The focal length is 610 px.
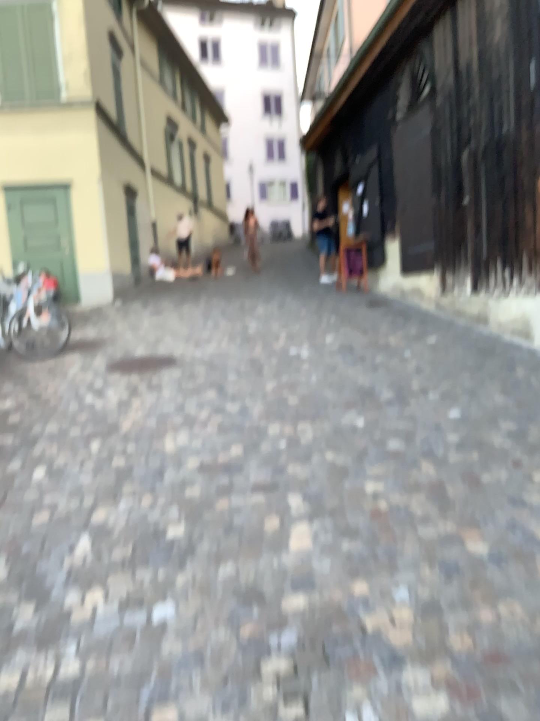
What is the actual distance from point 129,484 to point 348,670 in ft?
6.16

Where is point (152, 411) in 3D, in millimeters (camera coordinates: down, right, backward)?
(465, -929, -4848)

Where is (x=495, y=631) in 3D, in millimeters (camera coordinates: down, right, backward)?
(919, 748, -2018)

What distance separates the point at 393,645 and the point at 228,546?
93 cm

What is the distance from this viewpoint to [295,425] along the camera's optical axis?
4332mm

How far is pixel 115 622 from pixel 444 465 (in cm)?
201

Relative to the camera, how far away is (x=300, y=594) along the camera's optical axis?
2291mm

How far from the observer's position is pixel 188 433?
4.27 meters

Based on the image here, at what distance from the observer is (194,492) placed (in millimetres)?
3285

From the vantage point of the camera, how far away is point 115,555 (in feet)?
8.77

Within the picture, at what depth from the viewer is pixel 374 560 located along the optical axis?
250 cm

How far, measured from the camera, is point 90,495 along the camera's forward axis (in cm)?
331

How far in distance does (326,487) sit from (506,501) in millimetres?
894

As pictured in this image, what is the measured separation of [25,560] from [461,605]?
182 centimetres

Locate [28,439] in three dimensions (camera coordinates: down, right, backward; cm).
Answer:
(61, -170, -431)

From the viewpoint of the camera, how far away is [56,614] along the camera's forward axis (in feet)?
7.49

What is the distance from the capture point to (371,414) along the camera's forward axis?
176 inches

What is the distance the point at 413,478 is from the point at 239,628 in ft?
4.85
